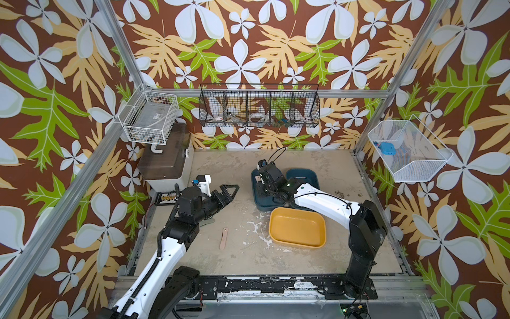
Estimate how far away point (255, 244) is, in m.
0.868
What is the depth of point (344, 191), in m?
1.046
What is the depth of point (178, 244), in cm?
51.7
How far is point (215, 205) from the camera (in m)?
0.664
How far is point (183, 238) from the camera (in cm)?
53.1
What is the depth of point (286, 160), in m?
1.191
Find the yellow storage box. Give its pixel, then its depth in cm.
(304, 228), 89.9 cm
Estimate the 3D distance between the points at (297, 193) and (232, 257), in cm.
44.6
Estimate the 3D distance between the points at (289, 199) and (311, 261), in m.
0.387
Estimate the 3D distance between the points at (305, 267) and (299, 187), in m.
0.413
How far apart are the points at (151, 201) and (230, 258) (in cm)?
54.5
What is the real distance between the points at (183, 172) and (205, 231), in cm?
30.4
